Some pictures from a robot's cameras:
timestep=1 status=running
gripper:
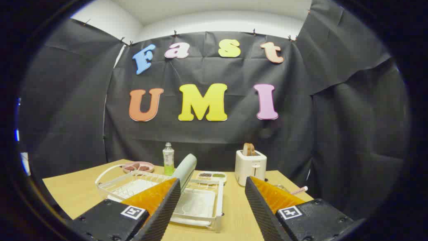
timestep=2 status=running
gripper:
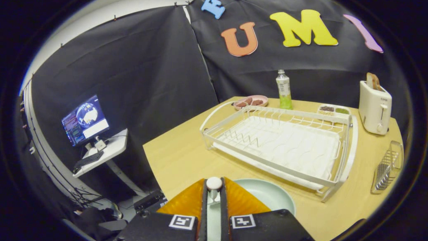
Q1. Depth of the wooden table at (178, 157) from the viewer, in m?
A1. 0.433 m

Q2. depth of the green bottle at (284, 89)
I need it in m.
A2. 0.485 m

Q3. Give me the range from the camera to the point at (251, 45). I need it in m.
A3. 0.751 m

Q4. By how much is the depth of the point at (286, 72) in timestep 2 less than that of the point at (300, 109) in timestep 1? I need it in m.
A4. 0.216 m

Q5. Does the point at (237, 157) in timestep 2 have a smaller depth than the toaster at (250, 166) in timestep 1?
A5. yes

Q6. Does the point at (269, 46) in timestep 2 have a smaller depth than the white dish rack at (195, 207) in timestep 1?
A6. no

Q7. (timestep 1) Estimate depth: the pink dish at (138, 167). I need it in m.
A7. 0.668 m

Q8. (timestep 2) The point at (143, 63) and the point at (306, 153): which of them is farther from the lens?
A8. the point at (143, 63)

